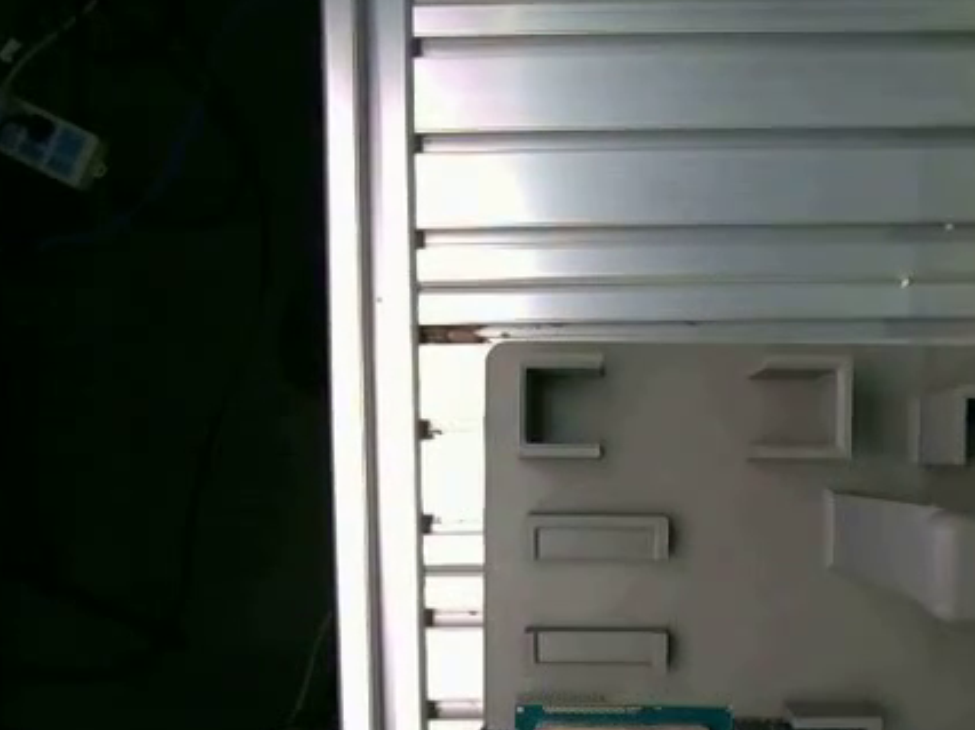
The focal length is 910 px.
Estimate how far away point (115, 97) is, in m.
1.182
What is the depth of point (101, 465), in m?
1.202
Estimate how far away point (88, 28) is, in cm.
118.0
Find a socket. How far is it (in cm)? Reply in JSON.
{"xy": [67, 152], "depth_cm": 118.3}
